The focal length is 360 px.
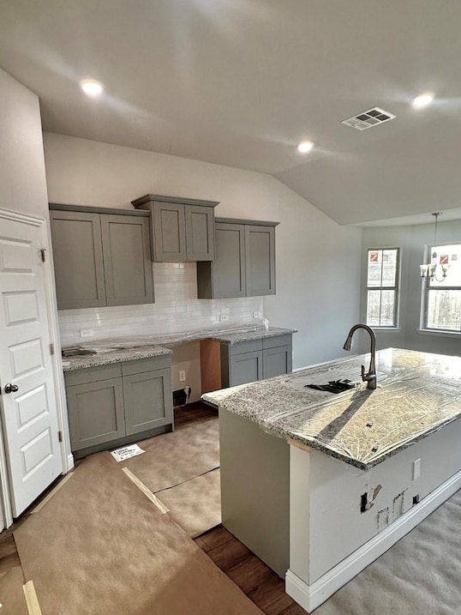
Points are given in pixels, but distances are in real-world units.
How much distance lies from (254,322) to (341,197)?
7.45 ft

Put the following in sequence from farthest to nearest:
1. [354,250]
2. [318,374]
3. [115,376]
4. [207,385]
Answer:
1. [354,250]
2. [207,385]
3. [115,376]
4. [318,374]

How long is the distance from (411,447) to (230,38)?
8.94 feet

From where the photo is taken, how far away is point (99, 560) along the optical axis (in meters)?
1.98

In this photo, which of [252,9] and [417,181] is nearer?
[252,9]

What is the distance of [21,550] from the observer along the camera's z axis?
6.70 feet

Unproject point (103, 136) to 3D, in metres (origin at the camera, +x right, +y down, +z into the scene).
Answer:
(-1.28, -1.69, 3.64)

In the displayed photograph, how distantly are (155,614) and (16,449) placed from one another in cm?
138

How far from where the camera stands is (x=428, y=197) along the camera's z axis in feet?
16.2

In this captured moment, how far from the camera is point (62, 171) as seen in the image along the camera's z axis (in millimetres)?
3554

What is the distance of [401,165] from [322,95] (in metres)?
1.90

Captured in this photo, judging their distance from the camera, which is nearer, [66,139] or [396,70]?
[396,70]

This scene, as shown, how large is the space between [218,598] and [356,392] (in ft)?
4.39

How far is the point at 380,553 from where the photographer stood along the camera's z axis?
78.9 inches

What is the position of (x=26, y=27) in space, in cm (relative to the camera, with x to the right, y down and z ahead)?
(-116, -157, 207)

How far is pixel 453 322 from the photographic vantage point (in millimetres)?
6243

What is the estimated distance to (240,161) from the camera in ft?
15.3

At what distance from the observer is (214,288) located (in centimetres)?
439

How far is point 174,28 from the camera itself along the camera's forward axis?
7.21ft

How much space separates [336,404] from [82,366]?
2.11 metres

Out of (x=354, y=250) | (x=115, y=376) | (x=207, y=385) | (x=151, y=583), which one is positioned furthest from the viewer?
(x=354, y=250)

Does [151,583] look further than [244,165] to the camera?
No

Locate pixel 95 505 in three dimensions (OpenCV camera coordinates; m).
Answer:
(-0.98, 1.44, 2.47)
